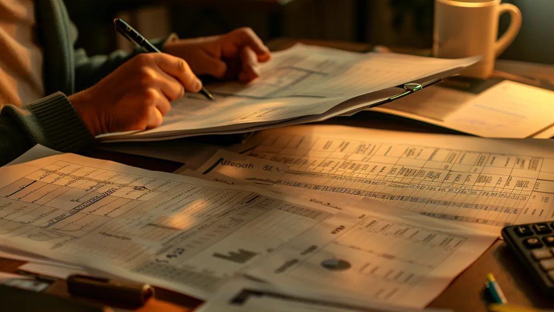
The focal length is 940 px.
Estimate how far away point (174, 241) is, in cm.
63.7
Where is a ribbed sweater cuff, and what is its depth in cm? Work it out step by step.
Location: (60, 124)
Edges: (38, 100), (83, 149)
Span in the image = √((83 − 38)² + (149 − 100)²) = 67 px
Real span ≈ 5.8 cm
Depth = focal length × real span / span in the image = 940 × 5.8 / 67 = 81.4 cm
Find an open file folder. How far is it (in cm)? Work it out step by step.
Location: (299, 93)
Edges: (97, 137), (476, 58)
Span in the image = √((476 − 97)² + (137 − 58)²) = 387 px
Real span ≈ 36.2 cm
Depth = focal length × real span / span in the image = 940 × 36.2 / 387 = 87.9 cm
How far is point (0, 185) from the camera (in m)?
0.72
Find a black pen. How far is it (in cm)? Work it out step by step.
Location: (145, 45)
Edges: (114, 20), (214, 100)
Span in the image = √((214 − 114)² + (100 − 20)²) = 128 px
Real span ≈ 12.7 cm
Depth = focal length × real span / span in the image = 940 × 12.7 / 128 = 93.3 cm
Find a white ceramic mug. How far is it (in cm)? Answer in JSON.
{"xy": [472, 27], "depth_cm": 98.0}
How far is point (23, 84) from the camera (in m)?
1.01
